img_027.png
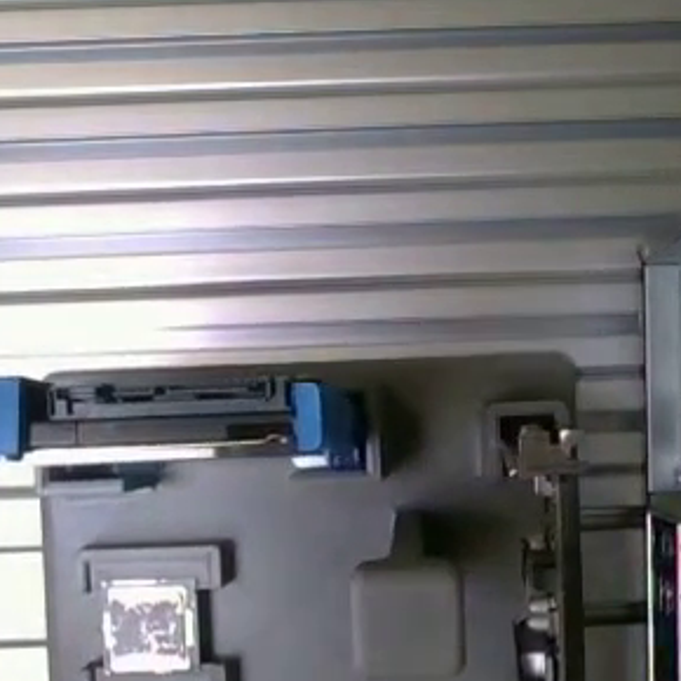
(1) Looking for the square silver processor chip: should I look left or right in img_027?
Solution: Left.
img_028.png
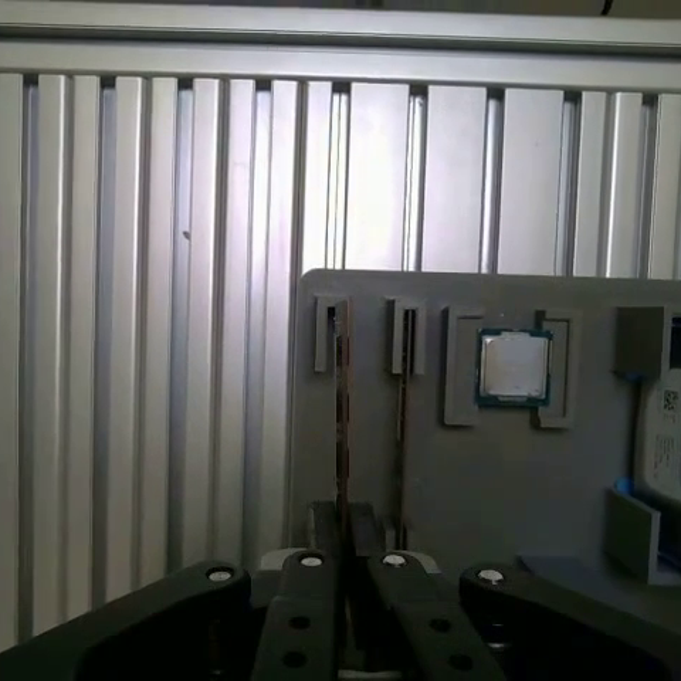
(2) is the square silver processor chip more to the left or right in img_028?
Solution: Right.
